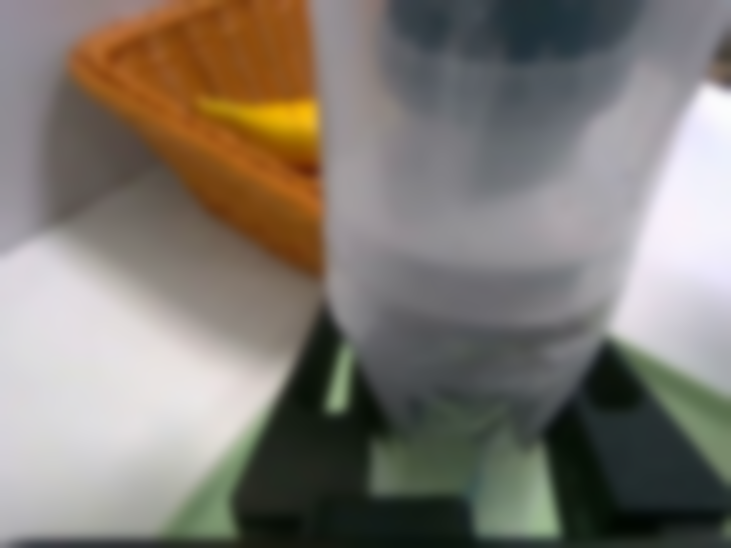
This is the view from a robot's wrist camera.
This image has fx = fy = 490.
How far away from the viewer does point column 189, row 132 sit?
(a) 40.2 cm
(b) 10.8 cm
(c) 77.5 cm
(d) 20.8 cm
d

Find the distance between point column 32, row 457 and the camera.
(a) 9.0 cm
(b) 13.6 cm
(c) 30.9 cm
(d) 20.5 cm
d

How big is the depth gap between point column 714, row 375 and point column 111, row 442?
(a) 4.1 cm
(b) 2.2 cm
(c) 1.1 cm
a

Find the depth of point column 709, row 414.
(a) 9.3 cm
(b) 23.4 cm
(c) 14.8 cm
b

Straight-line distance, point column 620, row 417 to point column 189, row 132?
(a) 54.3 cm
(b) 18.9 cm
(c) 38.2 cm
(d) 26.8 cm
b

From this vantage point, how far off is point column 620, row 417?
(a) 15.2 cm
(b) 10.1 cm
b

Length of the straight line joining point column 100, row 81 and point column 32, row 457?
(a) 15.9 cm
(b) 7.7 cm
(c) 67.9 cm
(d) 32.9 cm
a

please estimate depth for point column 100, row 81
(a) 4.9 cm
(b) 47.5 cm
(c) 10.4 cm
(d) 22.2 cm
d

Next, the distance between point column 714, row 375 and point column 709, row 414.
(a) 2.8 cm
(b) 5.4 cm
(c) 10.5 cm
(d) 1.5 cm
a

